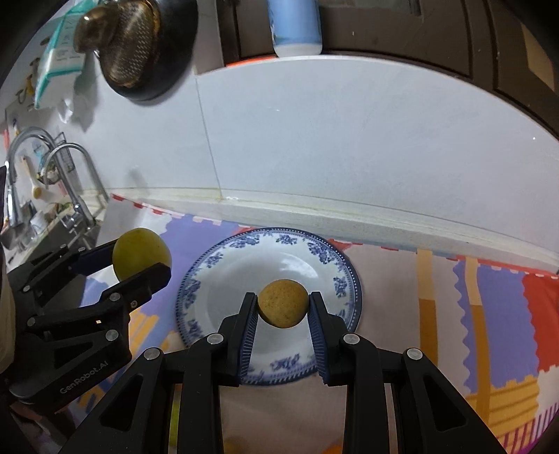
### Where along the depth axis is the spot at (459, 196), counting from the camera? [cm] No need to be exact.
I'd say 20 cm.

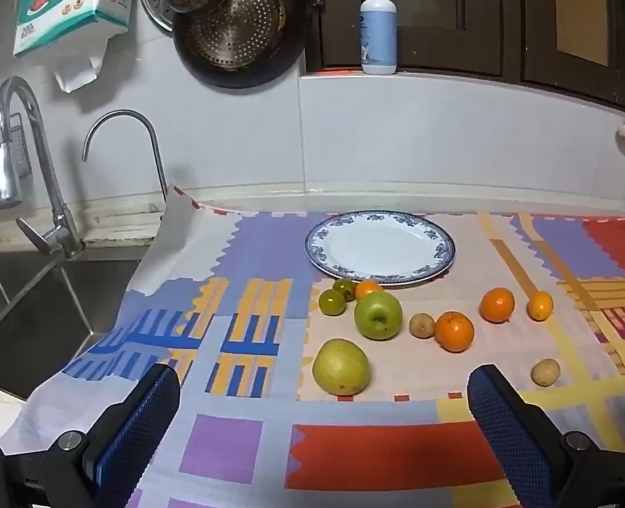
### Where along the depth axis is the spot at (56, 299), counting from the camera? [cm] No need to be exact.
I'd say 53 cm.

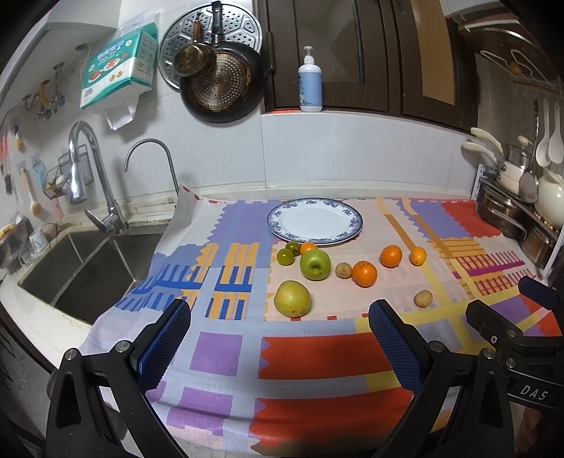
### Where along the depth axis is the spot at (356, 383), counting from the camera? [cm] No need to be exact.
I'd say 19 cm.

